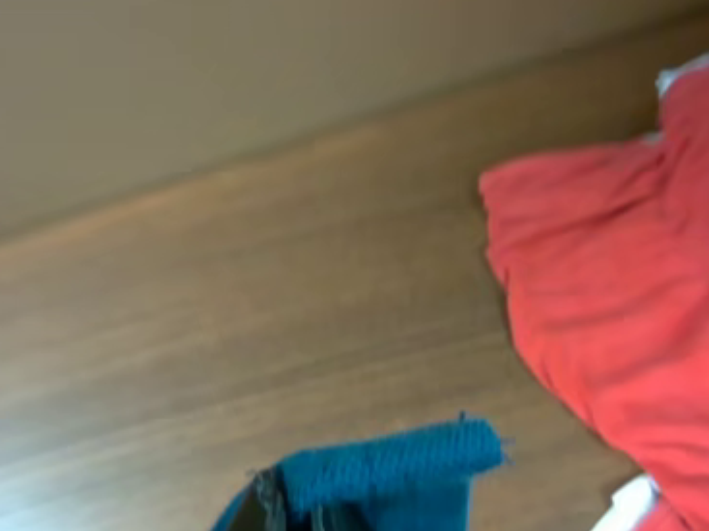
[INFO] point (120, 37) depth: 450 mm.
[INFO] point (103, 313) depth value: 554 mm.
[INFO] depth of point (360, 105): 593 mm.
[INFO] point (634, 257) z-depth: 511 mm.
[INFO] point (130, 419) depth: 506 mm.
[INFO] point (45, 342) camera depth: 547 mm.
